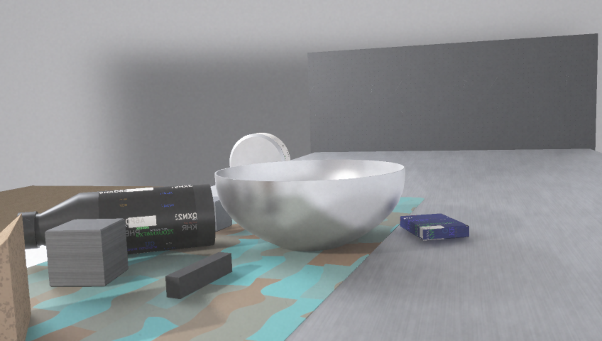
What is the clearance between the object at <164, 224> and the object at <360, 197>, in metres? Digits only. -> 0.004
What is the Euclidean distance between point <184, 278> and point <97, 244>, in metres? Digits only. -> 0.071
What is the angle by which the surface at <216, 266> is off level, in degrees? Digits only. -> 90
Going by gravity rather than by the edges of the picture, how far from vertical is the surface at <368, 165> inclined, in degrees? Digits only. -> 2
